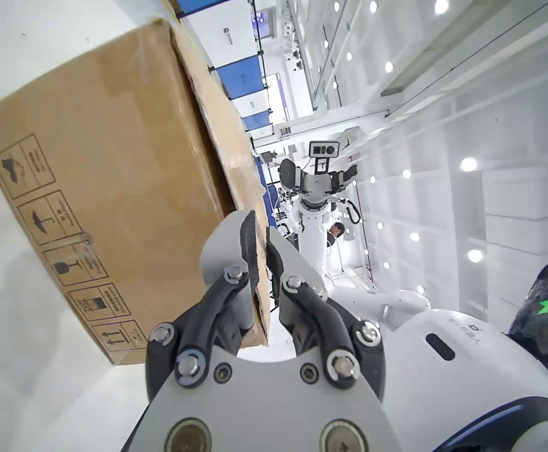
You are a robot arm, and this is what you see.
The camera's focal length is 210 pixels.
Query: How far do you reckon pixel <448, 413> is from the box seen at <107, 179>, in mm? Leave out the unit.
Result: 524
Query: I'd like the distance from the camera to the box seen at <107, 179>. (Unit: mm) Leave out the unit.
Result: 131
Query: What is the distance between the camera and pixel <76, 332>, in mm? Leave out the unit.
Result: 174
